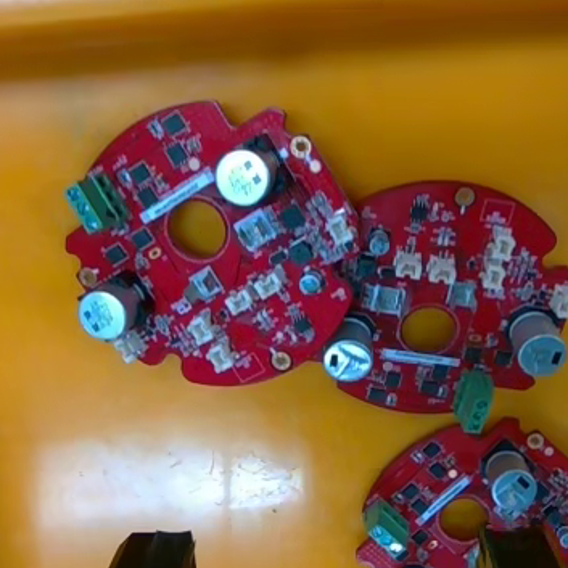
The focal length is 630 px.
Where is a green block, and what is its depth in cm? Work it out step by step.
Position in the image: (473, 398)
Endpoints: (465, 432), (480, 371)
Size in the image = √((480 - 465)² + (432 - 371)²) = 63 px
Real size ≈ 2.2 cm
Distance = focal length × real size / size in the image = 630 × 2.2 / 63 = 22.0 cm
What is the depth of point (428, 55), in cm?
19.4
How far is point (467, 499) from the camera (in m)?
0.248
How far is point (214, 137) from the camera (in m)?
0.190
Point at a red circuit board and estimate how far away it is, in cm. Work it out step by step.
Position in the image: (171, 158)
Endpoints: (145, 118), (286, 369)
Size in the image = √((286 - 145)² + (369 - 118)²) = 288 px
Real size ≈ 9.1 cm
Distance = focal length × real size / size in the image = 630 × 9.1 / 288 = 19.9 cm
